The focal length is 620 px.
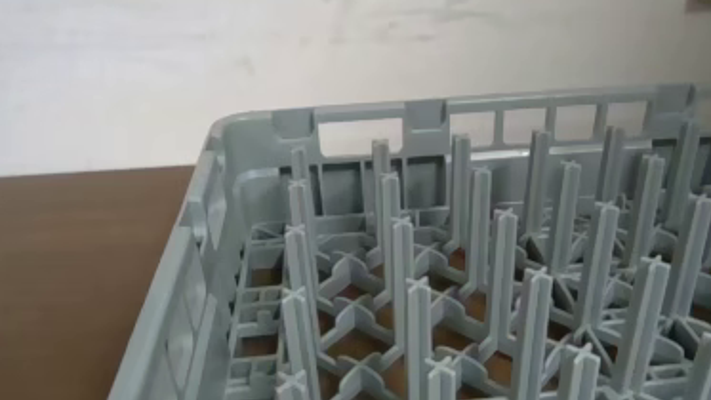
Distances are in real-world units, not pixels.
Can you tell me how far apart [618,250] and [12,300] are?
422 millimetres

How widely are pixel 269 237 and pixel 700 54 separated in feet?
1.51

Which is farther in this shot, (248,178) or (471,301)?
(248,178)

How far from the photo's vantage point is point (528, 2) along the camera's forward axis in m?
0.57

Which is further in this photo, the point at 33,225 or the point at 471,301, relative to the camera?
the point at 33,225

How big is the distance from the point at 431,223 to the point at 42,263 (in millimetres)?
300

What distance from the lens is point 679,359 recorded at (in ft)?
1.08

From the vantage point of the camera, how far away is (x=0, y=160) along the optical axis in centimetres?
62.5

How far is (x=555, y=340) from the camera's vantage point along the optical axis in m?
0.35

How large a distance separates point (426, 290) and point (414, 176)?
0.735 feet

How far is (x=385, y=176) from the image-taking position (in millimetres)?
400

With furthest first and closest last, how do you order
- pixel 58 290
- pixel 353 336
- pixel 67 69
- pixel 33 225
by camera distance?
pixel 67 69 → pixel 33 225 → pixel 58 290 → pixel 353 336

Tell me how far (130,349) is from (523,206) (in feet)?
1.06

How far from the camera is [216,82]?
0.60 metres

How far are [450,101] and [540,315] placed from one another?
0.687ft

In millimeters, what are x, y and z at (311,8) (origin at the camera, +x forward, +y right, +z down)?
(569, -39, -173)

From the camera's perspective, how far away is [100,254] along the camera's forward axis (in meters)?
0.49

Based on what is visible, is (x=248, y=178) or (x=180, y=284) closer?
(x=180, y=284)

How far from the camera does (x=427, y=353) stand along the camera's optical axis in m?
0.28

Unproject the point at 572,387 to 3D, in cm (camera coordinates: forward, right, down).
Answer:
(23.1, 8.4, 7.2)

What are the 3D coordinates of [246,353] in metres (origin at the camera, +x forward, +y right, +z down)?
(0.358, -0.062, 0.089)

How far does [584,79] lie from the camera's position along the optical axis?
606 mm

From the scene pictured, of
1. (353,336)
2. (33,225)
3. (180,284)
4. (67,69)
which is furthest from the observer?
(67,69)
